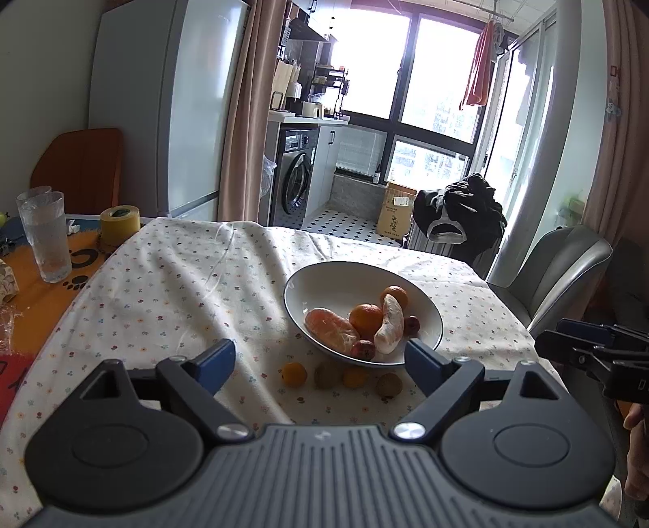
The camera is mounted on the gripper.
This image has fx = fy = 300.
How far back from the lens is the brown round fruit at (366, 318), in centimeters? Roughly 35.0 cm.
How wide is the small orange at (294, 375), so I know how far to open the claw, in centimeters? I'd estimate 2.5 cm.
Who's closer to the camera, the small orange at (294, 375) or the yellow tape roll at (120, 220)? The small orange is nearer the lens.
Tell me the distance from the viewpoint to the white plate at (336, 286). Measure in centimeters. Depth: 43.5 cm.
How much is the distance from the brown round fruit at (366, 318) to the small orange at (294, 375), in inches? Close to 4.4 in.
